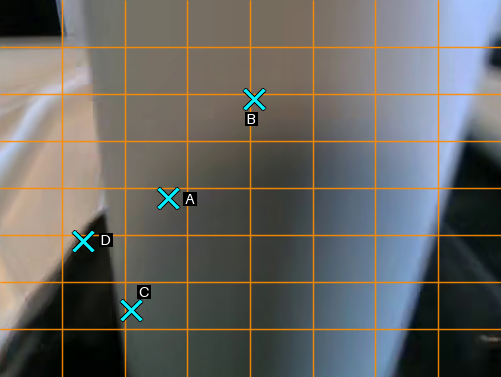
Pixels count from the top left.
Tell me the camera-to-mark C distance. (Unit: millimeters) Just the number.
59

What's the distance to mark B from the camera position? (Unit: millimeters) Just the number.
47

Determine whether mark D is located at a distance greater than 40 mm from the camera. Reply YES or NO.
YES.

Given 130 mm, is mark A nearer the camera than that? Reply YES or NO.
YES.

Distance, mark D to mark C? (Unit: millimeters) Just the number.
17

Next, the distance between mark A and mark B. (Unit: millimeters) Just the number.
17

